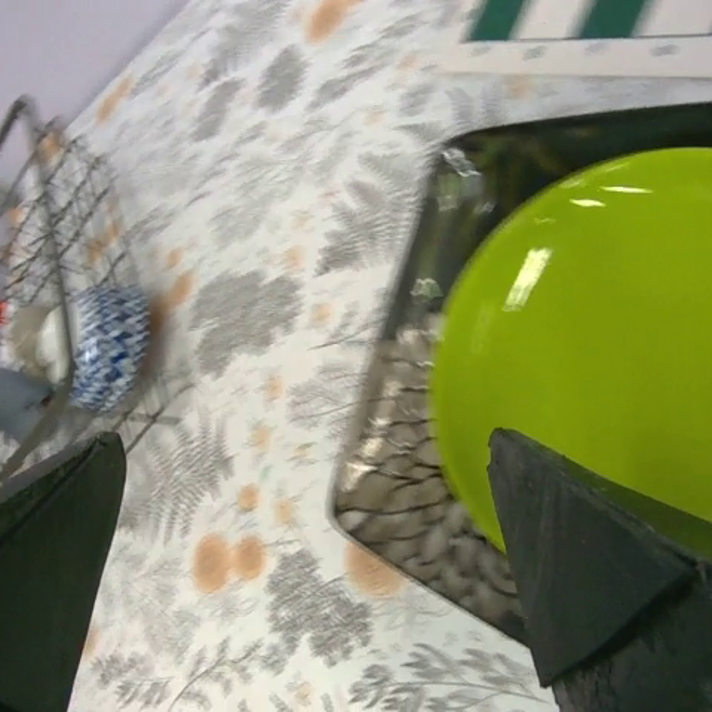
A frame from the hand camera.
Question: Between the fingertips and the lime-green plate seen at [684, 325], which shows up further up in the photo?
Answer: The lime-green plate seen at [684, 325].

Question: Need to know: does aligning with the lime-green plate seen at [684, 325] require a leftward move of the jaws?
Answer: No.

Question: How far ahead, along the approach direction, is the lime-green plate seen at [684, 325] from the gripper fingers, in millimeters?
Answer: 60 millimeters.

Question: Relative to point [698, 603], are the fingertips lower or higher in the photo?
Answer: Higher.

